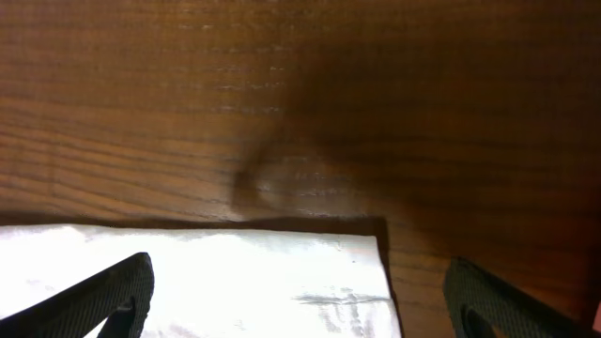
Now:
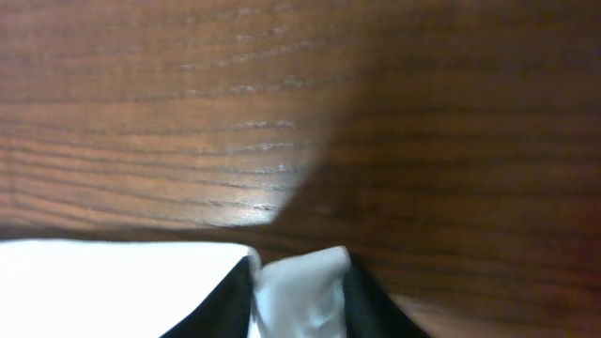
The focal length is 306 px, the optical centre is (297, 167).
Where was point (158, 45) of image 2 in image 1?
[202, 68]
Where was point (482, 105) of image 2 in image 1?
[460, 138]
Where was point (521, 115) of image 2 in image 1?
[489, 147]
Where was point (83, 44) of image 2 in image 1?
[135, 61]
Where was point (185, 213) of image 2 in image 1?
[209, 210]
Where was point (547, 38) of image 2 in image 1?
[508, 92]
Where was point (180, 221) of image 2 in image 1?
[204, 216]
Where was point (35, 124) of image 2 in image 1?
[81, 124]
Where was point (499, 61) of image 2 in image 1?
[473, 106]
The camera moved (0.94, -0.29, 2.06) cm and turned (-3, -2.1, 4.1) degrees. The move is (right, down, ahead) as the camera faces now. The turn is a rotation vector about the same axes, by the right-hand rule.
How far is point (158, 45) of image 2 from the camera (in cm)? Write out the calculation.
Match in image 1: (202, 68)
Lens distortion: small
Corrected for the turn = (202, 68) rotated by (3, 2.1, -4.1) degrees = (205, 58)
Disparity in x = 205 - 158 = 47 px
Pixels from centre = 205 - 297 = -92 px
Depth = (focal length * move right - pixels from centre * move ahead) / disparity = (306 * 0.94 - (-92) * 2.06) / 47 = (287.64 - (-189.52)) / 47 = 477.16 / 47 = 10.2 cm
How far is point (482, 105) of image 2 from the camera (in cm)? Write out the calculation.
Match in image 1: (460, 138)
Lens distortion: small
Corrected for the turn = (460, 138) rotated by (3, 2.1, -4.1) degrees = (473, 109)
Disparity in x = 473 - 482 = -9 px, too small to triangulate
Estimated depth ≈ 7.9 cm
